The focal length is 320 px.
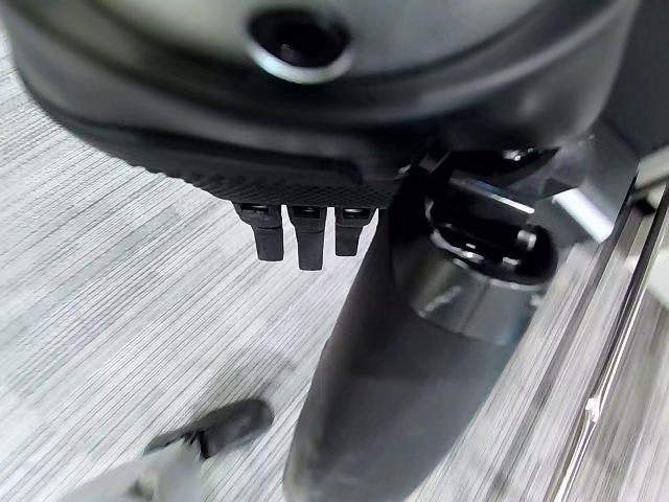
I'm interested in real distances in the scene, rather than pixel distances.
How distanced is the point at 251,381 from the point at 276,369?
4.8 cm

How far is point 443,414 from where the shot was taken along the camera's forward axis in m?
0.085

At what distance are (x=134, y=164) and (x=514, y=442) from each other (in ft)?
2.933

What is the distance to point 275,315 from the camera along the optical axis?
626 mm

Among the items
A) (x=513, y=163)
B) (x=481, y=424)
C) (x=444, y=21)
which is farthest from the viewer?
(x=481, y=424)

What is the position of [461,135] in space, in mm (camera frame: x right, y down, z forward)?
(21, -24, 59)

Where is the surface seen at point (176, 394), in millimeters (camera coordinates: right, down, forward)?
(-298, 226, 545)

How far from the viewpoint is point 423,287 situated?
75 mm

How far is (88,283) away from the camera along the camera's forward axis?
1.809 feet

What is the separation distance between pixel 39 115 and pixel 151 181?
233 millimetres

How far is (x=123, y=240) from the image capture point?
58.5cm

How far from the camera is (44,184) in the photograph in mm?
571

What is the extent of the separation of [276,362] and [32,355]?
15.18 inches

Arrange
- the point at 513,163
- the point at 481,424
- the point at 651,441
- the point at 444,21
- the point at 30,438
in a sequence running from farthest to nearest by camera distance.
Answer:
the point at 651,441
the point at 481,424
the point at 30,438
the point at 513,163
the point at 444,21

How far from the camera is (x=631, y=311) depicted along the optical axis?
603 millimetres

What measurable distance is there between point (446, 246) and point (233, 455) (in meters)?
0.648

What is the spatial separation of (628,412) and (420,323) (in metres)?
1.131

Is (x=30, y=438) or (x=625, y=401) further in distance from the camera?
(x=625, y=401)

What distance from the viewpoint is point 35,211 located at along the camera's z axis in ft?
1.830

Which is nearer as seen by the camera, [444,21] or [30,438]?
[444,21]

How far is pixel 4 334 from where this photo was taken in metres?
0.501

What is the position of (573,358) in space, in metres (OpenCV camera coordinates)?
(0.585, 0.249, 0.831)

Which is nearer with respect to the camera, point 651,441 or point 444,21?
point 444,21
